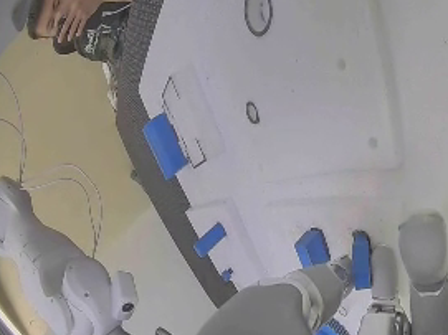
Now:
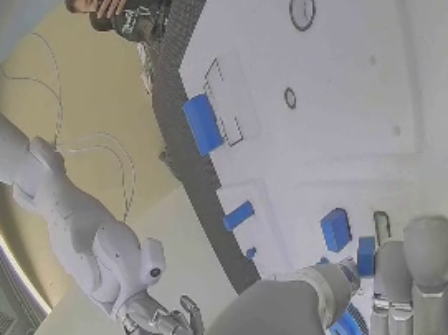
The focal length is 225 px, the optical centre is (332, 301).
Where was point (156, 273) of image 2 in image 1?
[128, 307]
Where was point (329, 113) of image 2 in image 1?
[296, 126]
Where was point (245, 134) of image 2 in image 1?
[208, 154]
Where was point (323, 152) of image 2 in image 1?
[292, 169]
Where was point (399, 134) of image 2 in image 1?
[376, 146]
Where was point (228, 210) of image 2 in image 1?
[200, 233]
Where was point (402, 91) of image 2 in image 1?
[378, 97]
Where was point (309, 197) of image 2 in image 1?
[282, 216]
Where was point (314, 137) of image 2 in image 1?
[282, 154]
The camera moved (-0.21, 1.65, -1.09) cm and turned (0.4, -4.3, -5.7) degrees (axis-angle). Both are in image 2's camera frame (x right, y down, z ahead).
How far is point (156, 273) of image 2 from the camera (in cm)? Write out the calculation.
In image 1: (128, 307)
Lens distortion: too large to triangulate
Depth by eye: about 29.0 cm
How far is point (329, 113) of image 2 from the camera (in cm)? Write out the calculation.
In image 1: (296, 126)
Lens distortion: too large to triangulate
Depth by eye: about 12.6 cm
